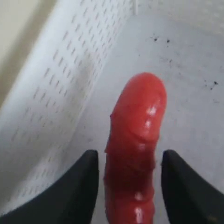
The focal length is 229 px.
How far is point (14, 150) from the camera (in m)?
0.103
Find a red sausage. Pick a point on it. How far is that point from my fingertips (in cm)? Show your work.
Where the fingertips would meet: pixel (132, 167), depth ≈ 12.0 cm
Red sausage: pixel (137, 121), depth ≈ 9.9 cm
Forward = object depth − fingertip depth = 9.9 − 12.0 = -2.1 cm
Right of the fingertips ≈ 0.2 cm
Down from the fingertips ≈ -2.6 cm
Total distance = √(forward² + right² + down²) = √((-2.1)² + 0.2² + (-2.6)²) = 3.3 cm
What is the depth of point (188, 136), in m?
0.174
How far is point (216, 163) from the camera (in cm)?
17.0
